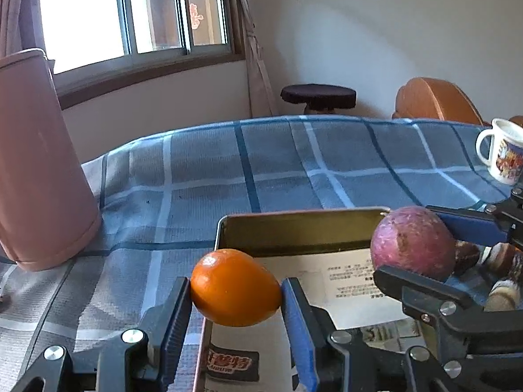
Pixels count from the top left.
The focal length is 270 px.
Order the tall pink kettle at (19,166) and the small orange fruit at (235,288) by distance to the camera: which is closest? the small orange fruit
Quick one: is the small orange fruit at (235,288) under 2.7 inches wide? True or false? true
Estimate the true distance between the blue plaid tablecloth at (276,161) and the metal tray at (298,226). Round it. 6 inches
